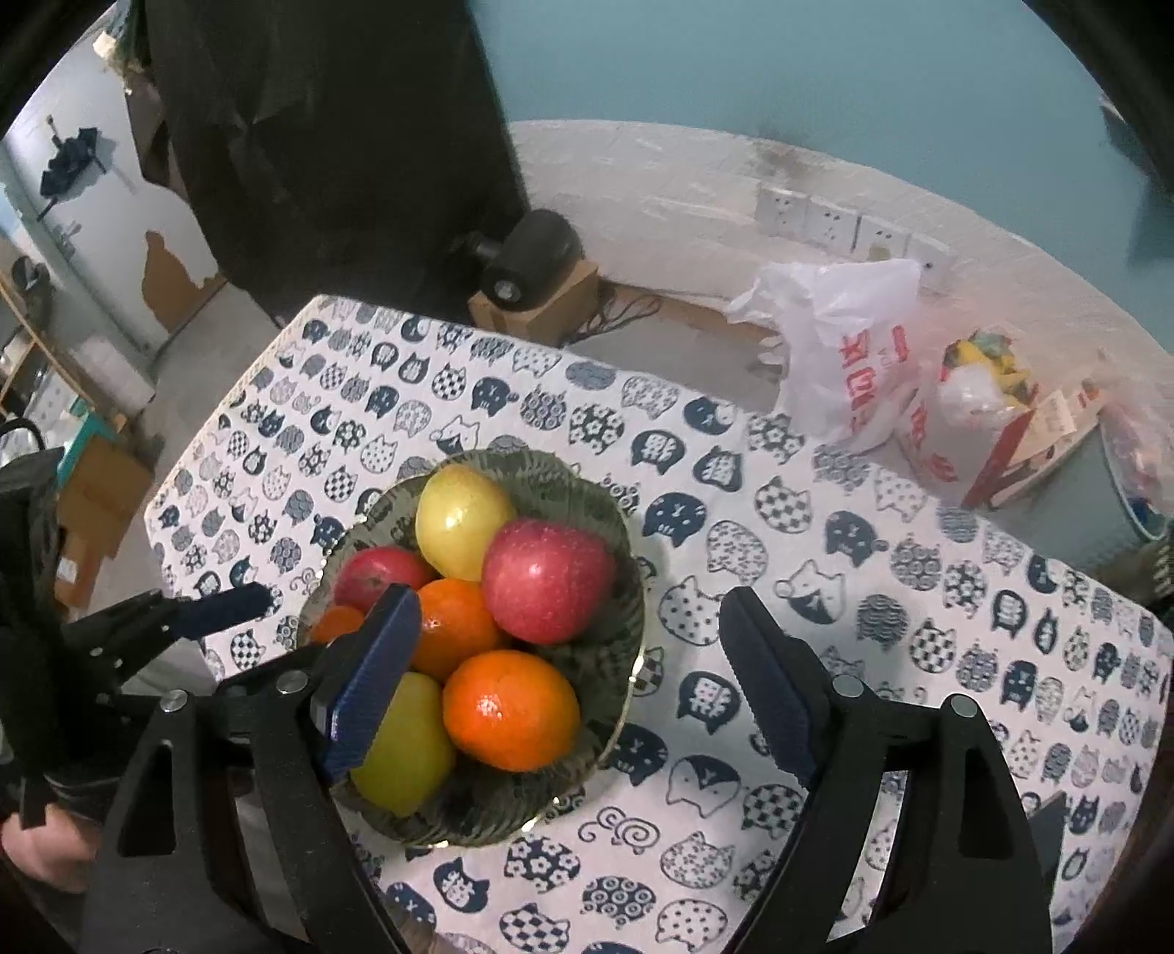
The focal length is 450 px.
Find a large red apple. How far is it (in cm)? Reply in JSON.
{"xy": [548, 574], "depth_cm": 19.9}
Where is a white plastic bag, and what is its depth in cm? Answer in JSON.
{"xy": [845, 323], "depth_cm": 51.8}
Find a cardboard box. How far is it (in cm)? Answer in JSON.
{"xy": [569, 310], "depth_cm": 88.0}
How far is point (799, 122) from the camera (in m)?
0.43
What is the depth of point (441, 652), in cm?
21.7
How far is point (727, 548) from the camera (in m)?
0.26
